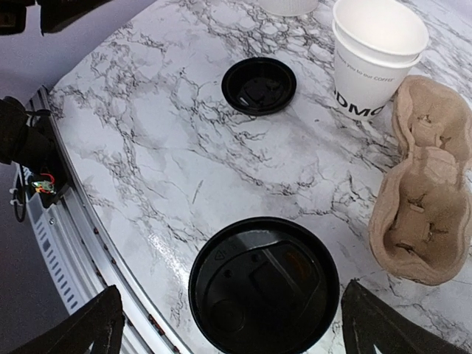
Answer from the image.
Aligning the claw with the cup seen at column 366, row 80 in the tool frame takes 123 mm to the right and 78 mm up.
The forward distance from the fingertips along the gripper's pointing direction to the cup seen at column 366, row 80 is 153 mm.
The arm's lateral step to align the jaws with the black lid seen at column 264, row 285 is 17 mm to the right.
